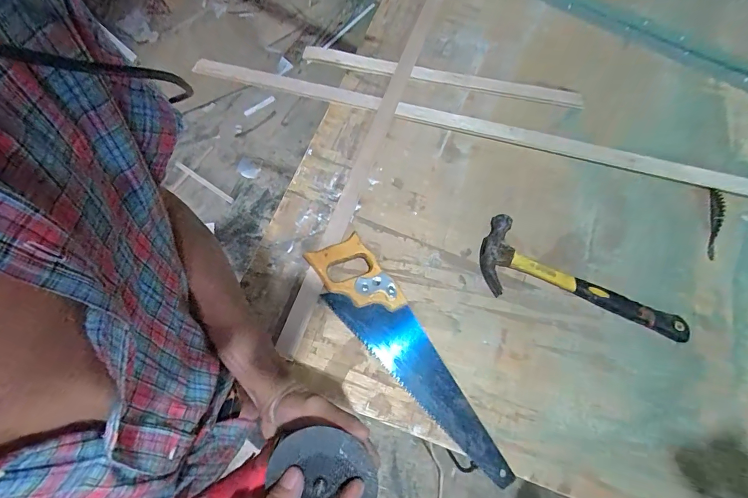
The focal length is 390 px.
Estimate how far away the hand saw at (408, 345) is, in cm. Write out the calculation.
Edges: (324, 248), (508, 485)
Actual span ≈ 43.3 cm
Span in pixels = √((508 − 324)² + (485 − 248)²) = 300 px
Depth = focal length × actual span / span in pixels = 390 × 43.3 / 300 = 56.3 cm
